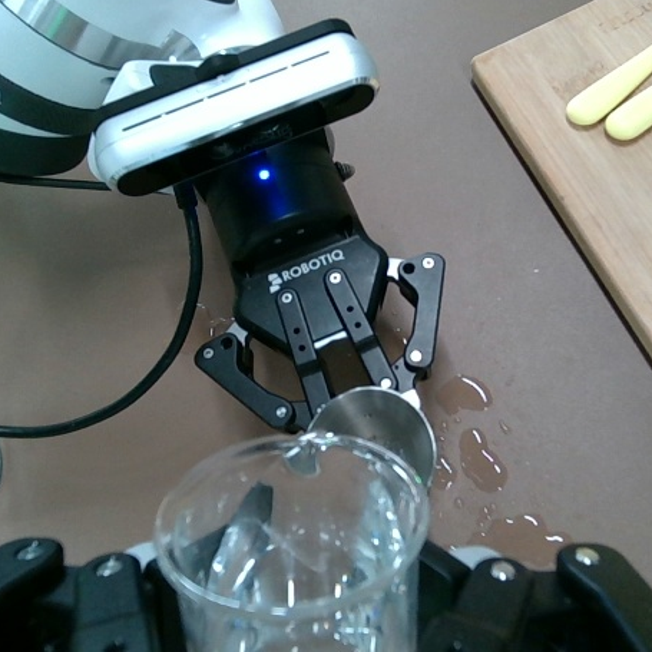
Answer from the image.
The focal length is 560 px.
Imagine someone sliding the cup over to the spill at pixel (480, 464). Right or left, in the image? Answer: right
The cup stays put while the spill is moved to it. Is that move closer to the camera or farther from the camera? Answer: closer
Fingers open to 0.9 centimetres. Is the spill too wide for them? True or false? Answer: True.
